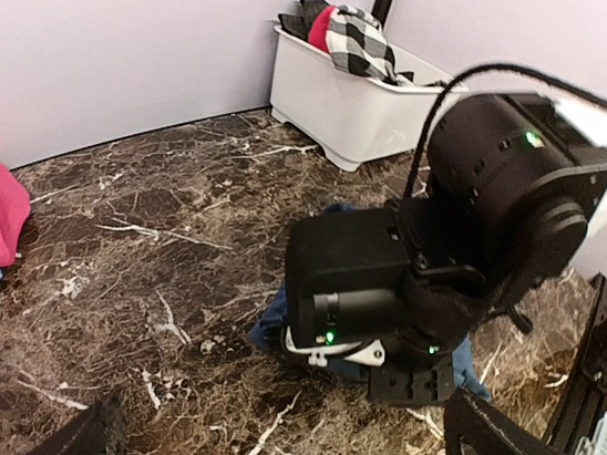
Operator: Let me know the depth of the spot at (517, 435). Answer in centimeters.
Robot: Roughly 6.5 centimeters.
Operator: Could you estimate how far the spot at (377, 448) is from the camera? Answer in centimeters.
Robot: It's roughly 30.9 centimeters from the lens.
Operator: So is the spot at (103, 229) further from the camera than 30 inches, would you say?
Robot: nope
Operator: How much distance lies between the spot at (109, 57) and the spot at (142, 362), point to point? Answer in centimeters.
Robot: Best guess: 43.1 centimeters.
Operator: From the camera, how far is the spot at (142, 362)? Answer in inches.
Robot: About 12.4 inches.
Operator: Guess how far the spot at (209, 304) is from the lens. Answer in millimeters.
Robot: The spot at (209, 304) sits about 381 millimeters away.
